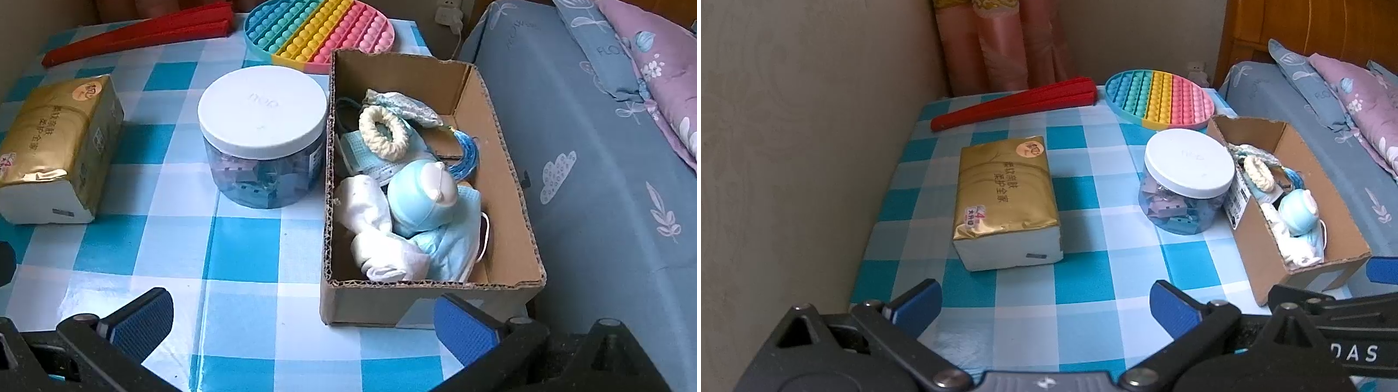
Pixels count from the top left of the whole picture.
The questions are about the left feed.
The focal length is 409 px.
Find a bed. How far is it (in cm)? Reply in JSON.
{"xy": [621, 181], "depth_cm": 50.7}
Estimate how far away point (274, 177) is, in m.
0.295
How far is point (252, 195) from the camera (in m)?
0.310
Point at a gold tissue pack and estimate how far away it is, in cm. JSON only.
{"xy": [57, 148], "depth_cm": 27.5}
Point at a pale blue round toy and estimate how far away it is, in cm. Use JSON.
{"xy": [420, 197], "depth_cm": 24.2}
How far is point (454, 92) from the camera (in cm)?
36.5
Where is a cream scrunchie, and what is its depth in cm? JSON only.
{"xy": [383, 132], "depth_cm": 31.8}
